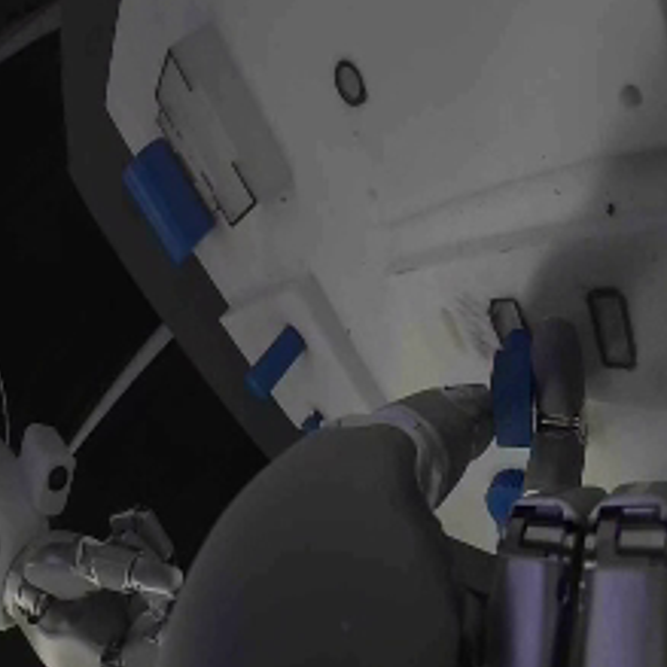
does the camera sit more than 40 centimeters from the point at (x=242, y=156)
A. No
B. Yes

A. No

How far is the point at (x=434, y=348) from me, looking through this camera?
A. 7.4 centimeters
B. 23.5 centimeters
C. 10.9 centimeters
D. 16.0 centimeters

D. 16.0 centimeters

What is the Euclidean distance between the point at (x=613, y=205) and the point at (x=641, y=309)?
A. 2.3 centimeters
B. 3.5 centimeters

A. 2.3 centimeters

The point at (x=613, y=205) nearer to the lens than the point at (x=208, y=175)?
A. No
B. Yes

B. Yes

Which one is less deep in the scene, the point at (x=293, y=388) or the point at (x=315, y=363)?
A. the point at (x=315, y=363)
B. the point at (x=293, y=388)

A. the point at (x=315, y=363)

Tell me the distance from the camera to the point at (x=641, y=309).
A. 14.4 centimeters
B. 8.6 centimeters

B. 8.6 centimeters

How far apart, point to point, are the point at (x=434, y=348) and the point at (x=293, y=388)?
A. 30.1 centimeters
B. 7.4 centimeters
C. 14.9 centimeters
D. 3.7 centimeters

C. 14.9 centimeters

